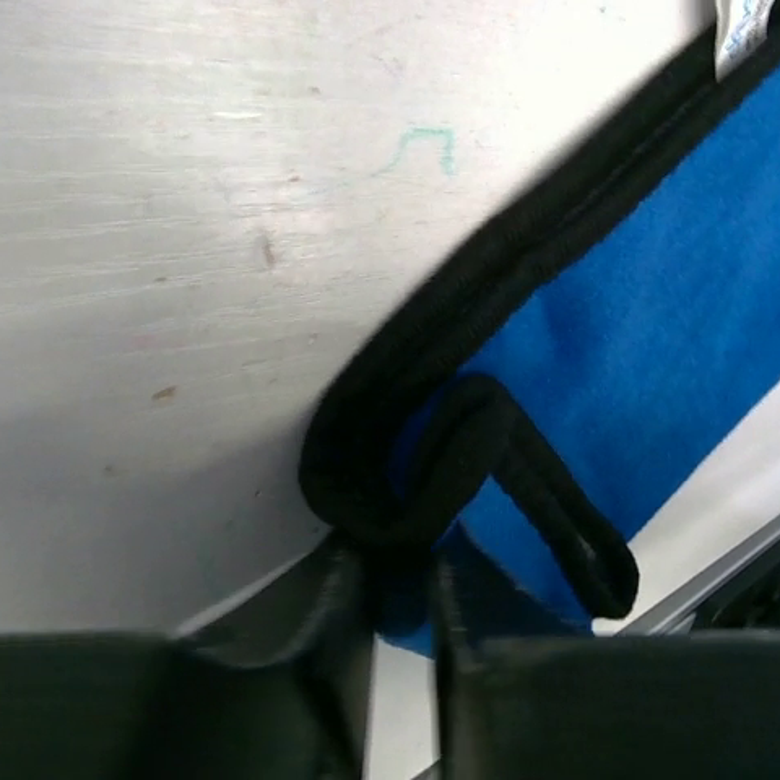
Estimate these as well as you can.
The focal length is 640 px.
How far off is the royal blue towel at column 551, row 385 from the hand's fingertips? Reply in plain English. Answer: About 4.7 cm straight-line.
How far forward, along the gripper's axis, is the white label from the tips of the jaws? Reply in plain English. Answer: Approximately 9.0 cm.
Compute the lateral displacement of the white label from the center of the fingertips. Reply in plain English. Answer: 8.4 cm right to line up with the white label.
